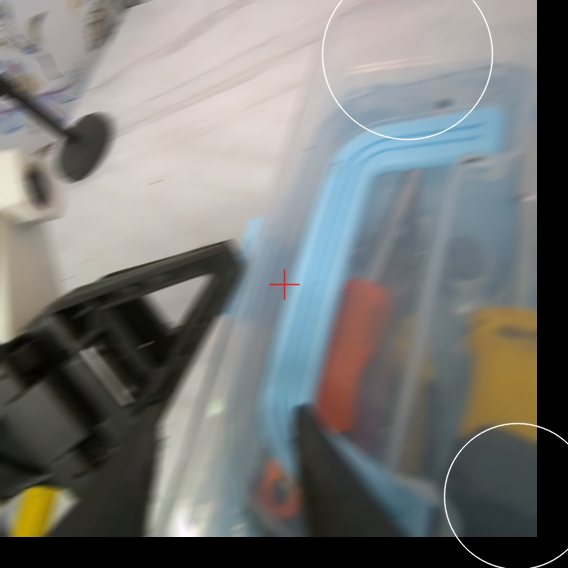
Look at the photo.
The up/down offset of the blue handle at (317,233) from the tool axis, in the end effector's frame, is 0.043 m up.
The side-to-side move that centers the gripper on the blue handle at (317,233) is 0.037 m to the right.
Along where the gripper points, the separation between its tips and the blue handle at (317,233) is 0.044 m.
